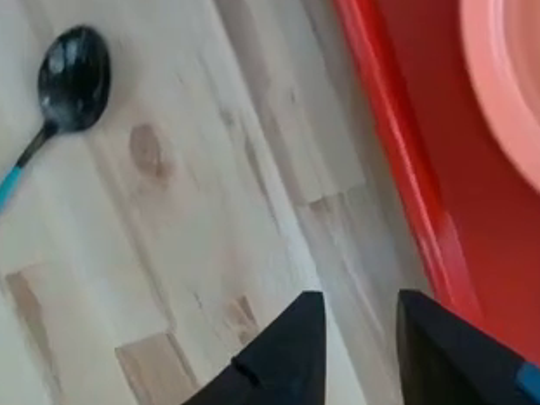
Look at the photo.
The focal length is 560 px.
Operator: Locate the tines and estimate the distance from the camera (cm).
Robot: I don't see any tines in this image.
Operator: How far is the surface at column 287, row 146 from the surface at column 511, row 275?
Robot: 14.5 centimetres
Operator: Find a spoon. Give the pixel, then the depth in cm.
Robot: column 73, row 80, 30.1 centimetres
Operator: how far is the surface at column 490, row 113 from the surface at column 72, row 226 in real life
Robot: 23.9 centimetres
